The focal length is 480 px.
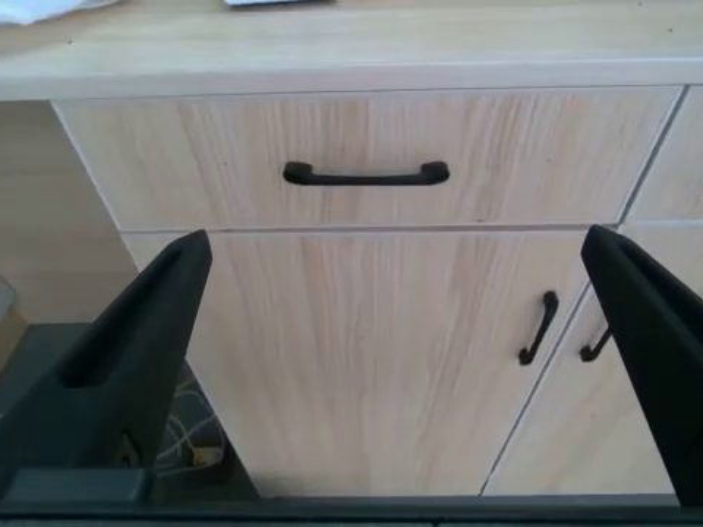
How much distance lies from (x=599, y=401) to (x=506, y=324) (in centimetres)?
32.4

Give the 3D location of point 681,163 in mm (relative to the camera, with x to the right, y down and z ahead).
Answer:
(265, -80, 373)

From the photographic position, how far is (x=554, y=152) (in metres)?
0.36

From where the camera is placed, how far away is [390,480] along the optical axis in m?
1.07

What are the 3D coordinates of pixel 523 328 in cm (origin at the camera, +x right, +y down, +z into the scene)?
(20.6, 7.8, 56.5)

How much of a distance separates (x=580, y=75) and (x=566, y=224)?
5.82 inches

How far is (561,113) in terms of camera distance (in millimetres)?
334

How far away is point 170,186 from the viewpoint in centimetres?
38.3

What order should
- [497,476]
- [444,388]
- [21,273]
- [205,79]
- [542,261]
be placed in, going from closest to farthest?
[205,79], [542,261], [444,388], [497,476], [21,273]

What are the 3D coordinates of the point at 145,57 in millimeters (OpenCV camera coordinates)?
(-137, -138, 323)

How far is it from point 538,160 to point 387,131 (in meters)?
0.12

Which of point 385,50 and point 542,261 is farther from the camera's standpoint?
point 542,261

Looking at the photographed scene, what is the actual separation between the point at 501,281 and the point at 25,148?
3.013 feet

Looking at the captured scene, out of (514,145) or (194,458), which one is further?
(194,458)

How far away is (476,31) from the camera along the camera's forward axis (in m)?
0.34

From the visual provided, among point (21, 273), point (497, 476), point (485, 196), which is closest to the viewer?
point (485, 196)

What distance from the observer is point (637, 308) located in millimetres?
98

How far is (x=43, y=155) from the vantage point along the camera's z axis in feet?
3.08

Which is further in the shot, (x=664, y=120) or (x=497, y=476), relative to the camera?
(x=497, y=476)

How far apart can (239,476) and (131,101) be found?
0.96 metres

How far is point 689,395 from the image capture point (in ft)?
0.26

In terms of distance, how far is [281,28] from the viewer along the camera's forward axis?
0.35m

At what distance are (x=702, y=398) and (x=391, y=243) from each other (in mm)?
366
